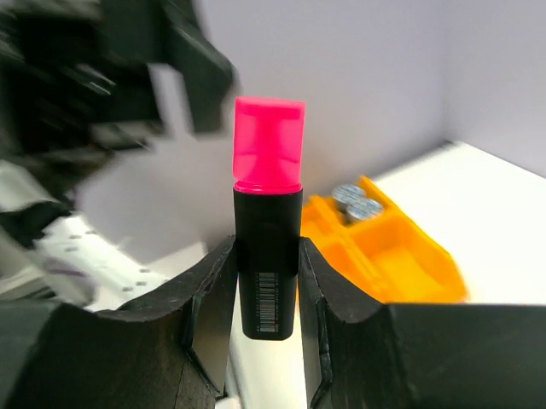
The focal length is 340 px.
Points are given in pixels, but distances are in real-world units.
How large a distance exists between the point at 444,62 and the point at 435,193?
32.9 cm

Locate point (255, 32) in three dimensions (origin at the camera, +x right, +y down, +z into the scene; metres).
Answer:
(-0.047, -0.323, 0.635)

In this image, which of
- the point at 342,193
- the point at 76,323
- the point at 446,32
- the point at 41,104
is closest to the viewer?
the point at 76,323

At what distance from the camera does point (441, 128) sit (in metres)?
0.894

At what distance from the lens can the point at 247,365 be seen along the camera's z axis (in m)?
0.537

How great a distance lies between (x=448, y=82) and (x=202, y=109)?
824mm

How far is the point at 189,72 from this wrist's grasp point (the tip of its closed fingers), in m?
0.112

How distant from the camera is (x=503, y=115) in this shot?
2.339 ft

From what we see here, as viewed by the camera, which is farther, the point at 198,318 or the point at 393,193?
the point at 393,193

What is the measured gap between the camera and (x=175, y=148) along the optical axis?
0.691 meters

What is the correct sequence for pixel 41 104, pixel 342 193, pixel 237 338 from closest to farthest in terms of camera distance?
pixel 41 104, pixel 237 338, pixel 342 193

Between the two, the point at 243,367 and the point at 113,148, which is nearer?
the point at 113,148

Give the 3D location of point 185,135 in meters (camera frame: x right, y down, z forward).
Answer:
(-0.194, -0.137, 0.683)

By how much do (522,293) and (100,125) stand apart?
59.8 cm

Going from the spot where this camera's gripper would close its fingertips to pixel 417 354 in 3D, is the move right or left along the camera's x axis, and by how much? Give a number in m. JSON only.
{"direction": "right", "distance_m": 0.019}

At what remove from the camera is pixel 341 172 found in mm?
853

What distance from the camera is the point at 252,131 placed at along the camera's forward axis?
0.401 feet

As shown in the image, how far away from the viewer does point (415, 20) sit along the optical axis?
0.728 metres

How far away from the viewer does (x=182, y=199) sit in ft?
2.460

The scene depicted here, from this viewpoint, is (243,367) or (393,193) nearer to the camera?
(243,367)

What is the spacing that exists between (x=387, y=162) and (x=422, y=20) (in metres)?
0.335

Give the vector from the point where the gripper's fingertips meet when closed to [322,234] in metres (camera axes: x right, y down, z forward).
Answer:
(0.098, 0.052, 0.577)

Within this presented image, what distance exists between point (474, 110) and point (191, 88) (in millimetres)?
795

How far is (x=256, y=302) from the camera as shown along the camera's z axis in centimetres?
14.8

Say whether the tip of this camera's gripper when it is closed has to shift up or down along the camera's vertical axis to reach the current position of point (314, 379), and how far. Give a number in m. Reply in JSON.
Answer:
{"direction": "down", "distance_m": 0.023}

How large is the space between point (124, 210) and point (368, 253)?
0.514m

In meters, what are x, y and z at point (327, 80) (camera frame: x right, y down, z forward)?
(0.102, -0.265, 0.727)
